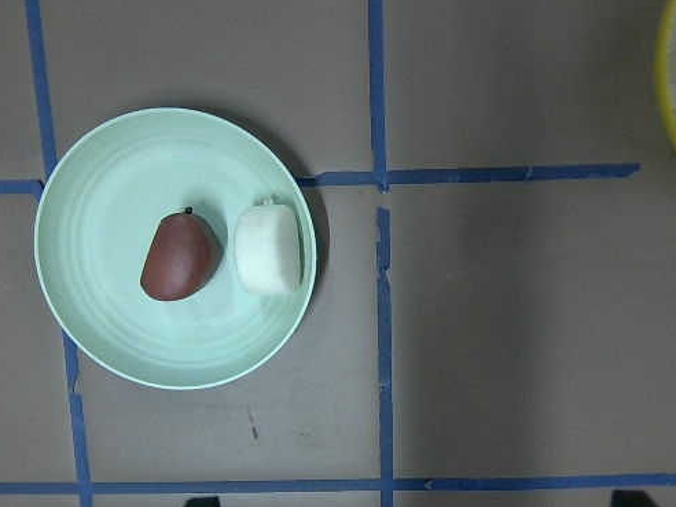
Check whether the distance from the camera to the spot at <368, 208> exceeds 300 mm. Answer yes or no. Yes.
Is the spot at <485, 28> nearer than 210 mm to the camera or not? Answer yes or no. No.
Compute the depth of the spot at <576, 357> in camera coordinates. Use mm. 475 mm.
